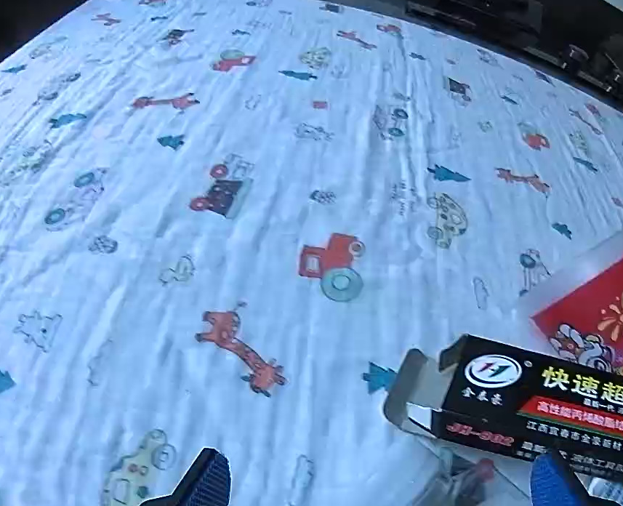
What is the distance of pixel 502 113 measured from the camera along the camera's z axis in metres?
0.402

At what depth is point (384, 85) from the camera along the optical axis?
1.257 feet

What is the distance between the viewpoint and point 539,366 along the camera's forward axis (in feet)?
0.561

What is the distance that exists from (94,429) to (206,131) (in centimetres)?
20.7

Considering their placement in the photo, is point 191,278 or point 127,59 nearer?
point 191,278

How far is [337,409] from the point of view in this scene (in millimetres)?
186

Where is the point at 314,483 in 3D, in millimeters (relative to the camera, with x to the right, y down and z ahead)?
(-1, 92, 163)

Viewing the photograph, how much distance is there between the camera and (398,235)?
260 millimetres

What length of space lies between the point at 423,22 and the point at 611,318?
1.804 ft

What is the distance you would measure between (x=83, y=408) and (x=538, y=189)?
34.4 cm

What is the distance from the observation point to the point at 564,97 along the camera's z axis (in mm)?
494

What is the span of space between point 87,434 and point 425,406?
145mm

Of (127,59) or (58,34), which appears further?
(58,34)

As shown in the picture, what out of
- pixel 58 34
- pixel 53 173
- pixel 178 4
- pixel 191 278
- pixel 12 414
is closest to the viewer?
pixel 12 414

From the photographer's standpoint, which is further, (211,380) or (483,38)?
(483,38)

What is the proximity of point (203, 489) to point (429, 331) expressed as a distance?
15.5cm

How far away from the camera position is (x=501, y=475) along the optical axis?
0.569ft

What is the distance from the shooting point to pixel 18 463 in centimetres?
14.7

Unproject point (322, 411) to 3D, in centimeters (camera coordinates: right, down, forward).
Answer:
(0.4, 6.8, 18.5)

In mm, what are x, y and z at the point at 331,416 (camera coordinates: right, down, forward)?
(8, 70, 184)

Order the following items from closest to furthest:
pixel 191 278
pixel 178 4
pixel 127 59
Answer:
pixel 191 278 → pixel 127 59 → pixel 178 4

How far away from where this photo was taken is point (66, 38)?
391 millimetres

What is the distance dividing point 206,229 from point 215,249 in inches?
0.62
